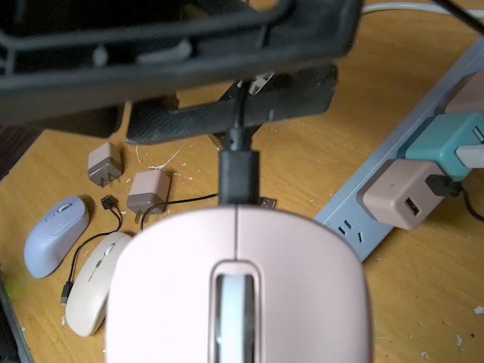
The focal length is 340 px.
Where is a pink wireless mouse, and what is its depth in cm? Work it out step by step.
Location: (237, 345)
Endpoints: (106, 355), (371, 354)
Apparent size = sqrt((371 - 106)^2 + (355 - 354)^2) = 265 px
Real size ≈ 5.4 cm
Distance = focal length * real size / apparent size = 340 * 5.4 / 265 = 6.9 cm
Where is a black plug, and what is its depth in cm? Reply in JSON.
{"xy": [237, 173], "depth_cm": 8.0}
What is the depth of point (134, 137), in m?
0.14
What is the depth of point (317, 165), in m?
0.33
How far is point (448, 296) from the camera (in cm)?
23.8
